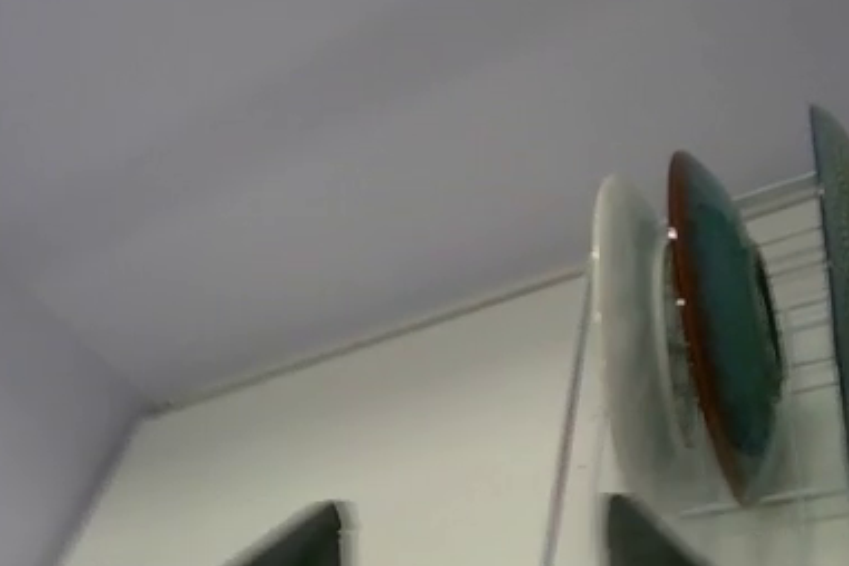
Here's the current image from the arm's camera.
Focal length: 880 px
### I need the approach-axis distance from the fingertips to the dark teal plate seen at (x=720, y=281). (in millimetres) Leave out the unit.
236

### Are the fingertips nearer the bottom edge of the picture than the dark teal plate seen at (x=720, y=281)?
yes

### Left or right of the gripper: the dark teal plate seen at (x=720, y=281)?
right

